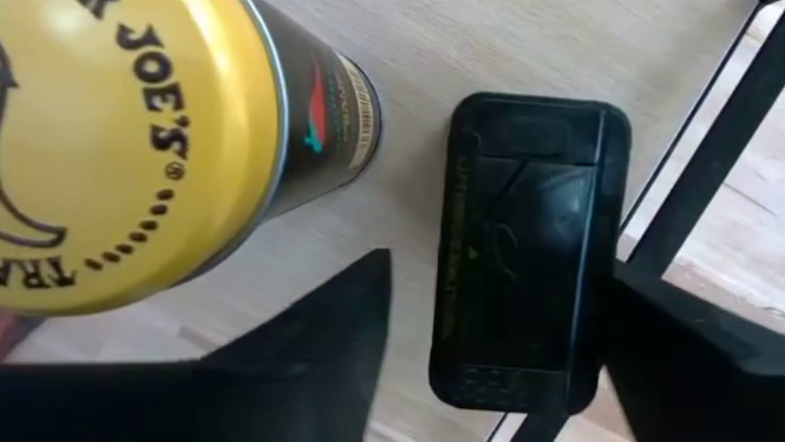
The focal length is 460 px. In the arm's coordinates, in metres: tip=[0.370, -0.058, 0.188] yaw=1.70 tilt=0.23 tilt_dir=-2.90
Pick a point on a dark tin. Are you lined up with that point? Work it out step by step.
Dark tin: pixel (527, 245)
Spot straight below the gripper: (492, 267)
Offset right in the picture: about 0.005 m
Offset up in the picture: about 0.010 m
Picture right, in the arm's axes = (cos(yaw), sin(yaw)) = (cos(1.70), sin(1.70)) = (-0.129, 0.992)
Picture up, in the arm's axes = (-sin(yaw), cos(yaw)) = (-0.992, -0.129)
Move = offset right * picture right + offset up * picture up = 0.005 * (-0.129, 0.992) + 0.010 * (-0.992, -0.129) = (-0.011, 0.004) m
Target = tip + move = (0.370, -0.058) + (-0.011, 0.004) = (0.359, -0.054) m
Length of the move = sqrt((-0.011)^2 + 0.004^2) = 0.012 m
Lined up (within 0.02 m)? 0.012 < 0.02, so yes
